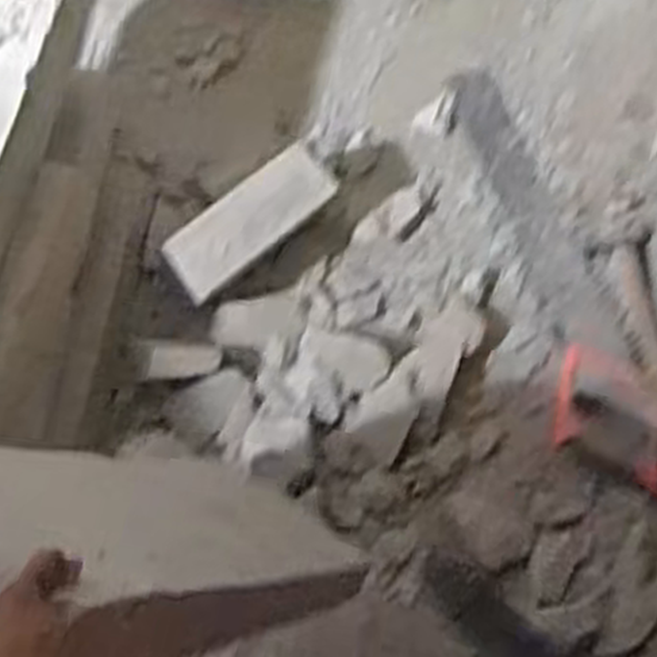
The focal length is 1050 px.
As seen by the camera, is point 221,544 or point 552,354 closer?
point 221,544

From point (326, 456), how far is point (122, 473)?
0.971 ft

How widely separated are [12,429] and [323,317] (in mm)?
368

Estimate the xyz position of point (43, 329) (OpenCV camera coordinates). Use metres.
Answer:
(-0.293, -0.002, 1.103)

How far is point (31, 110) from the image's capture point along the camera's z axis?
41.35 inches

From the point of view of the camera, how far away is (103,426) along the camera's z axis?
119.7 cm

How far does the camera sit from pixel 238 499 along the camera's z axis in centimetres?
101.8

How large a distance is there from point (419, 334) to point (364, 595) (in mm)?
287

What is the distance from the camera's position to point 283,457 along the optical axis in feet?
3.97

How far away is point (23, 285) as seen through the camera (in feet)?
3.50

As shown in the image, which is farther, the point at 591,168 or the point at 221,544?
the point at 591,168

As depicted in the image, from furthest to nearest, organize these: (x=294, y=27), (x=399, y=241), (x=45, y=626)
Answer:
1. (x=294, y=27)
2. (x=399, y=241)
3. (x=45, y=626)

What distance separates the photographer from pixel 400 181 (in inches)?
51.90

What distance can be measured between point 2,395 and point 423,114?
2.082 feet

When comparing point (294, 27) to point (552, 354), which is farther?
point (294, 27)

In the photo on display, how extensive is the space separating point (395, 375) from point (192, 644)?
0.45 m

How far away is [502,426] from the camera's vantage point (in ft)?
3.96

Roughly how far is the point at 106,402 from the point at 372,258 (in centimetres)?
34.8

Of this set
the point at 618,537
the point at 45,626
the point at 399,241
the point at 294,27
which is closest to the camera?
the point at 45,626

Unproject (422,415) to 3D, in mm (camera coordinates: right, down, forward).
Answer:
(104, 93, 1186)

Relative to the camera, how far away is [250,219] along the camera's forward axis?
116.6 cm

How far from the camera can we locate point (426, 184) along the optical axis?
4.285 feet

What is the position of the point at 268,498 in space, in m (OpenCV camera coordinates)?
(-0.057, 0.158, 1.045)
